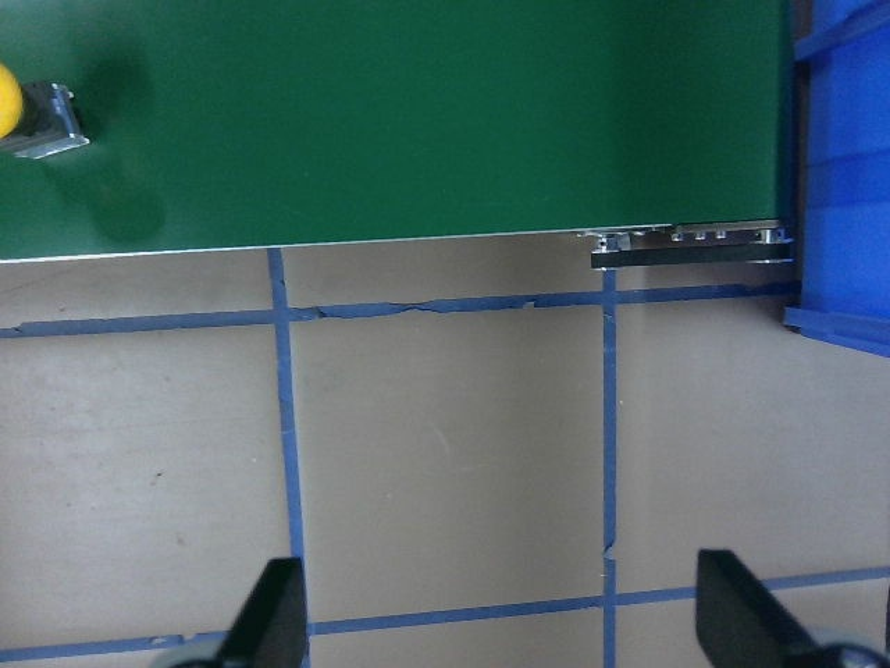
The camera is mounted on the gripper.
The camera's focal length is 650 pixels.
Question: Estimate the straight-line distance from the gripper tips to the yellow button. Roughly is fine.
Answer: 33cm

